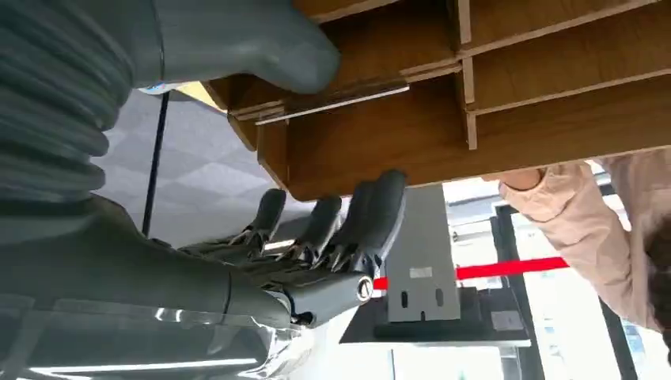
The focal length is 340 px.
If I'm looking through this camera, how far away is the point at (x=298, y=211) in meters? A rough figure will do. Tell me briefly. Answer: Its depth is about 3.29 m.
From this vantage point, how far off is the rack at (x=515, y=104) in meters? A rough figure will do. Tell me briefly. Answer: Depth: 0.14 m.
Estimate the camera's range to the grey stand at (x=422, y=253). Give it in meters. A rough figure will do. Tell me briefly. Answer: Its depth is about 1.05 m.
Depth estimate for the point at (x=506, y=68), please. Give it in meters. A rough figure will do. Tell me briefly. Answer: Depth: 0.14 m.
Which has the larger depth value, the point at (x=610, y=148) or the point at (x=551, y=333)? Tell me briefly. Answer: the point at (x=551, y=333)
